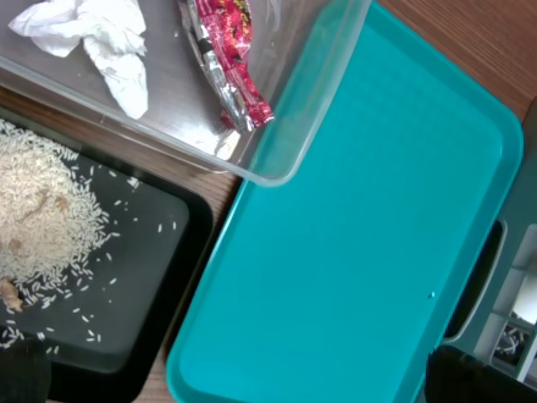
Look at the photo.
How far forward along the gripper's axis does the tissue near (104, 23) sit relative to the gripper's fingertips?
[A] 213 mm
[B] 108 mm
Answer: A
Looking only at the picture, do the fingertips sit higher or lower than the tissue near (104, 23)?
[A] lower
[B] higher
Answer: A
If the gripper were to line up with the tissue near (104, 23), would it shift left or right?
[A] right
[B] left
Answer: B
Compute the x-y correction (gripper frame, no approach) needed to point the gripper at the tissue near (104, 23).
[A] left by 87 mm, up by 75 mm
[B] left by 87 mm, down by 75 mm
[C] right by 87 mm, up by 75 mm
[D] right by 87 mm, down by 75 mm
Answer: A
